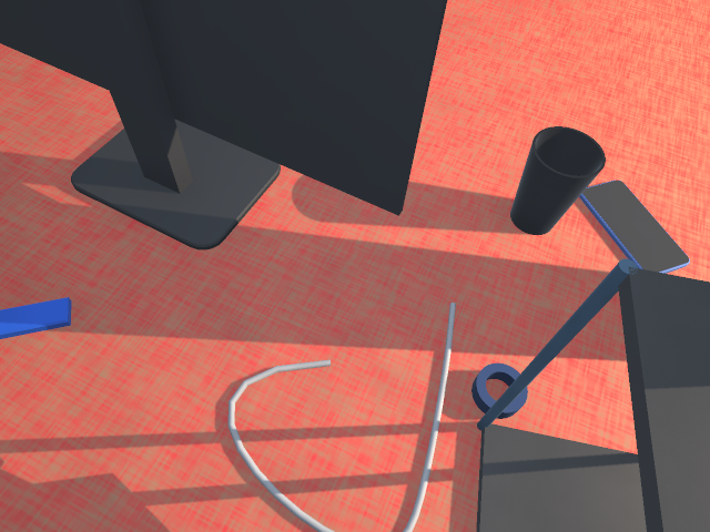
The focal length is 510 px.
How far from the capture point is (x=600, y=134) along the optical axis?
0.74 meters

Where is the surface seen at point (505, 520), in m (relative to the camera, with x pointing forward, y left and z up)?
(0.439, -0.130, -0.220)

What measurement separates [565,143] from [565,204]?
7.3 centimetres

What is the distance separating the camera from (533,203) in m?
0.59

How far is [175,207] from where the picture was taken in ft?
2.00

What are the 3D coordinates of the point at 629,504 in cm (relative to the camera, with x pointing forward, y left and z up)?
(45.2, -24.5, -21.3)

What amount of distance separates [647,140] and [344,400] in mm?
594

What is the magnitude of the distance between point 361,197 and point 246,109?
0.456 ft

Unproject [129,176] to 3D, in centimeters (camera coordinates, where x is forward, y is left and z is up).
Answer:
(63.2, 28.1, 11.1)

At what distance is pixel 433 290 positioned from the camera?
0.58 metres

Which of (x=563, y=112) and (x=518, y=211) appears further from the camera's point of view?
(x=563, y=112)

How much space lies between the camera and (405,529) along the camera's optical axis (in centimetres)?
43.6

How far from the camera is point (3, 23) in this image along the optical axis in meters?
0.57

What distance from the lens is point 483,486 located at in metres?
0.45

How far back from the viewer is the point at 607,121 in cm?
76.3

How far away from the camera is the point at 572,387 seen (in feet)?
1.72

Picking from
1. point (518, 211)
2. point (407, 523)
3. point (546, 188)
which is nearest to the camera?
point (407, 523)

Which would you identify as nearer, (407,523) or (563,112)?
(407,523)

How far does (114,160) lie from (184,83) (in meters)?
0.20

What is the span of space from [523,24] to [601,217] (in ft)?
1.45

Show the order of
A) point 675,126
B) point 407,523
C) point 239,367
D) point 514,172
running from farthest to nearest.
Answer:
point 675,126 > point 514,172 > point 239,367 > point 407,523

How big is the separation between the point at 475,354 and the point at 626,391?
15.8 cm

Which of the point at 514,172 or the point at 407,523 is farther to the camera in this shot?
the point at 514,172
